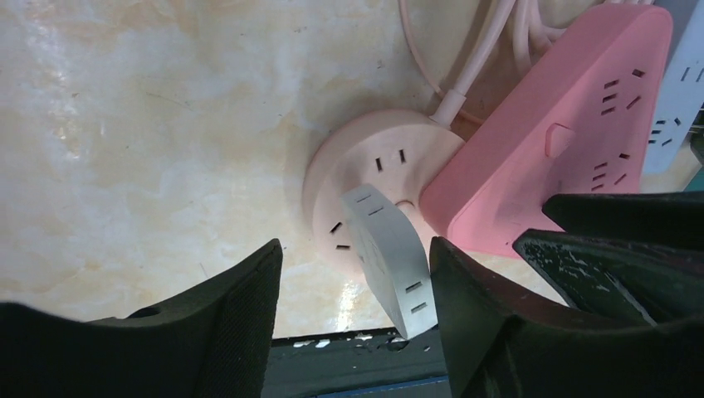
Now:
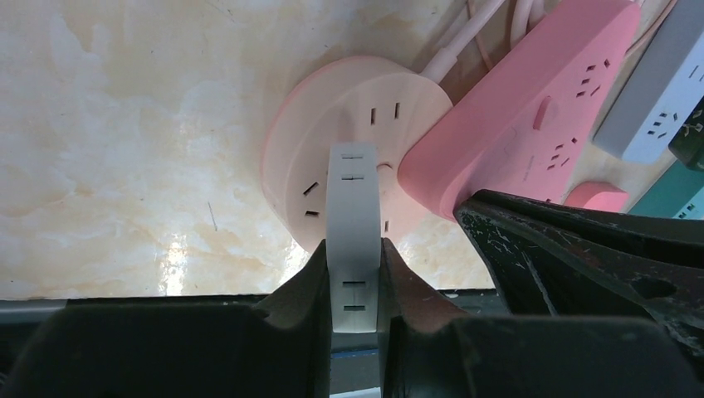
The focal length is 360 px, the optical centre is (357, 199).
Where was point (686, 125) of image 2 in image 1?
[696, 126]
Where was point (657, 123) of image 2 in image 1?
[656, 132]
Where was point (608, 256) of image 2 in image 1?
moved
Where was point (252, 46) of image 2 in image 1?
[212, 127]
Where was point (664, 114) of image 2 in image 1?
[662, 121]
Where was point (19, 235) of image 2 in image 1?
[46, 307]
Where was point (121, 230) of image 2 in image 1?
[129, 294]
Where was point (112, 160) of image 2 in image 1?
[110, 238]
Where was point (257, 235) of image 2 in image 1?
hidden
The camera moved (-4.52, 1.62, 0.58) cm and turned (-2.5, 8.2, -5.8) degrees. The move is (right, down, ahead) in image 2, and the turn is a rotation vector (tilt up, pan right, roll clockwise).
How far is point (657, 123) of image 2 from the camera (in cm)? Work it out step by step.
Same point in image 1: (656, 132)
Lens distortion: small
With the camera's turn undone = (656, 132) rotated by (2.5, -8.2, 5.8) degrees = (585, 149)
Shift in x = 585 - 657 = -72 px
Pixels from centre = 585 - 357 = 228 px
Depth = (focal length * move right - pixels from centre * move ahead) / shift = (360 * (-4.52) - 228 * 0.58) / (-72) = (-1627.2 - 132.24) / (-72) = -1759.44 / (-72) = 24.4 cm
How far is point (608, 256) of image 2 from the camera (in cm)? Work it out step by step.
Same point in image 1: it moved, so can't triangulate
Depth ~ 10.9 cm
